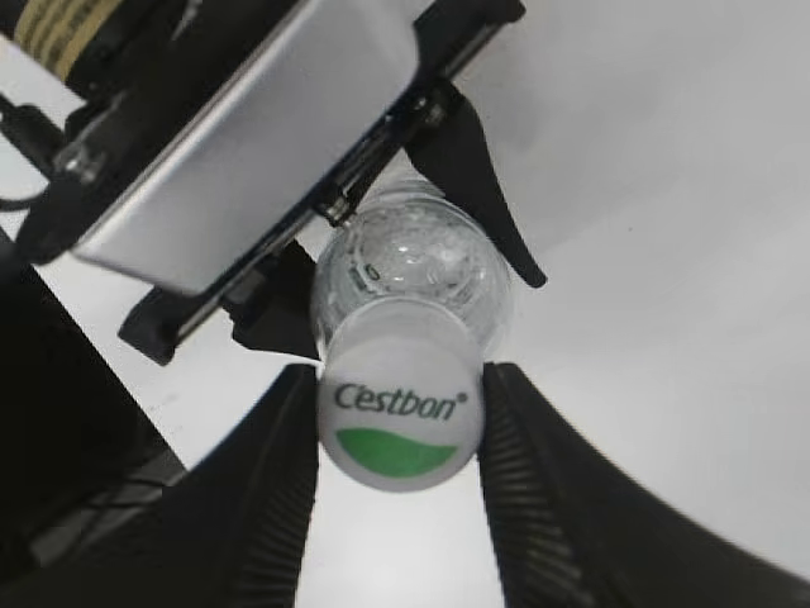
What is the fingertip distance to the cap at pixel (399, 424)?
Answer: 11 mm
